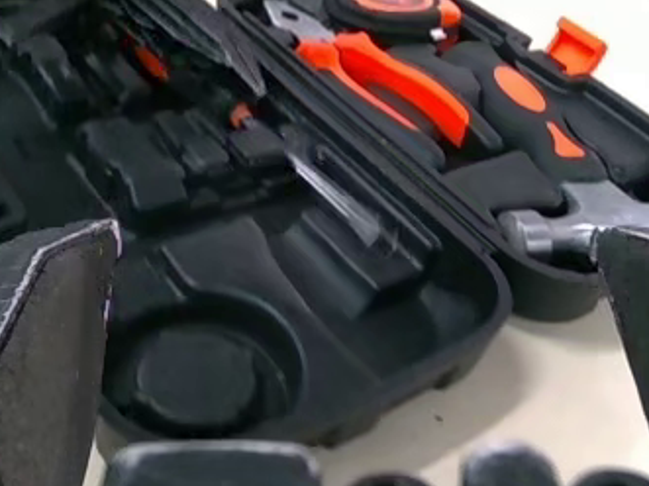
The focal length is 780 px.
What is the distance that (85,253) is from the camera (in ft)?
0.30

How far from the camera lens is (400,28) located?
0.38 metres

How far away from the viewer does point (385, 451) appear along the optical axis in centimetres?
22.8

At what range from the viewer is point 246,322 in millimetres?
235

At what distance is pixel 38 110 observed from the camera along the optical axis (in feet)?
0.99

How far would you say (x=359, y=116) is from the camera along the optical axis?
12.18 inches

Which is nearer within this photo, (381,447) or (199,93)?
(381,447)

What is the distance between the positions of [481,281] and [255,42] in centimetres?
15.5

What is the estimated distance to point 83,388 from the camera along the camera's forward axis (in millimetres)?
84

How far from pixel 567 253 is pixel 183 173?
0.470 ft

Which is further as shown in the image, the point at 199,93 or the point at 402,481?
the point at 199,93

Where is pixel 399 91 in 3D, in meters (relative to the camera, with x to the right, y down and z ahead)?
(0.033, -0.068, 0.342)

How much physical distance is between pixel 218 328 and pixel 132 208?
56 millimetres

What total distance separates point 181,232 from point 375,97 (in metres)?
0.12

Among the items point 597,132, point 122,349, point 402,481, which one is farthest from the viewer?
point 597,132

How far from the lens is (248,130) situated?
0.30 metres

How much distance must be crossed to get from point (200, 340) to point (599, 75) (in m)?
0.35

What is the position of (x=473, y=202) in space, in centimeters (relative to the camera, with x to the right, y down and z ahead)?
(5.6, -1.5, 28.9)

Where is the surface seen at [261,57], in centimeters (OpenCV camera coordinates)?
(-2.7, -8.0, 33.0)

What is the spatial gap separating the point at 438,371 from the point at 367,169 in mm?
95

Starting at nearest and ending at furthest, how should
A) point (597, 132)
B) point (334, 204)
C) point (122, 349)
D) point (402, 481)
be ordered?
point (402, 481) < point (122, 349) < point (334, 204) < point (597, 132)

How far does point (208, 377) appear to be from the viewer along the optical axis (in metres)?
0.22

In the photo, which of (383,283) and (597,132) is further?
(597,132)
